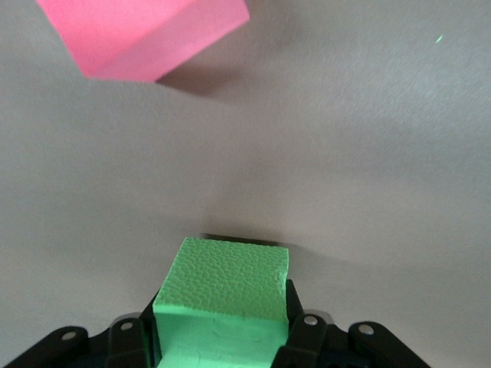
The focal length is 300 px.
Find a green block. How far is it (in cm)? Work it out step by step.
Pixel: (220, 302)
Edges: (153, 303), (285, 303)
Size in pixels = 285 − 153 = 132 px
Physical size ≈ 5.4 cm
Distance = focal length × physical size / size in pixels = 300 × 5.4 / 132 = 12.3 cm
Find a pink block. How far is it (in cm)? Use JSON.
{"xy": [125, 40], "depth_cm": 10.1}
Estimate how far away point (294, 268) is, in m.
0.186
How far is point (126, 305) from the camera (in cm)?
21.0
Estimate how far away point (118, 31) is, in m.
0.100
